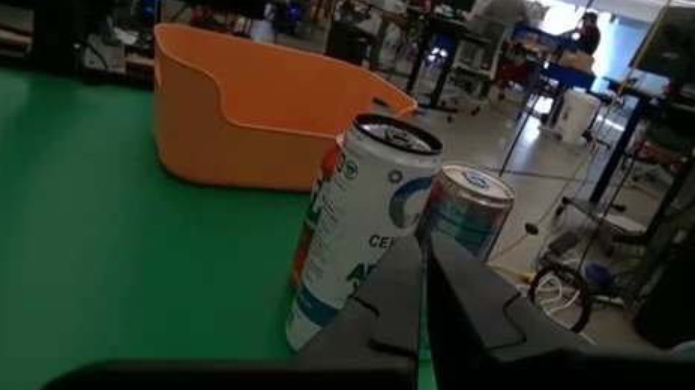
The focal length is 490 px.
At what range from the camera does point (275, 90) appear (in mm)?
627

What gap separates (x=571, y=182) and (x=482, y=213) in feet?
12.884

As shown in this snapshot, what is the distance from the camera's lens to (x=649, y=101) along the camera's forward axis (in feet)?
9.337

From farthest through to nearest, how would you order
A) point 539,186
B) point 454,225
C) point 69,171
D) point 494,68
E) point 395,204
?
point 494,68 → point 539,186 → point 69,171 → point 454,225 → point 395,204

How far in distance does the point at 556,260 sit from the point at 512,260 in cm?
29.9

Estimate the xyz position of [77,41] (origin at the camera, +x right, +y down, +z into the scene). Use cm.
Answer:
(-35.2, -20.1, 63.4)

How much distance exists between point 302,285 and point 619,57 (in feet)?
17.798

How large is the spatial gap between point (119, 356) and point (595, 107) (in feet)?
17.520

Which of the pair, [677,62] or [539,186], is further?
[539,186]

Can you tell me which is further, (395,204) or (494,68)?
(494,68)

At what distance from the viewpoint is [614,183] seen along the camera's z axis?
11.785 feet

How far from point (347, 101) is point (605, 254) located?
8.908 ft

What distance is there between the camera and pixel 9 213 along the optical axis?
36.2 cm

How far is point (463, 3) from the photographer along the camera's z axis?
389.4cm

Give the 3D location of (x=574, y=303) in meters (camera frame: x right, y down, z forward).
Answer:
(0.998, 0.478, 2.134)

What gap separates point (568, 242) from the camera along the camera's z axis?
9.264ft

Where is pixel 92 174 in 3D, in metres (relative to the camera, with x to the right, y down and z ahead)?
(-0.229, -0.019, 0.444)

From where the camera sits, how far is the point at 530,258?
2.569m

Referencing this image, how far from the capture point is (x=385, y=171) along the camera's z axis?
25.6cm

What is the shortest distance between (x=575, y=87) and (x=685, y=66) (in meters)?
2.307

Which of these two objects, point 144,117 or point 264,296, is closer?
point 264,296

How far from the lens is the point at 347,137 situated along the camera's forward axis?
0.869 ft

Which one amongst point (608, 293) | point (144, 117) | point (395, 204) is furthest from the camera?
point (608, 293)
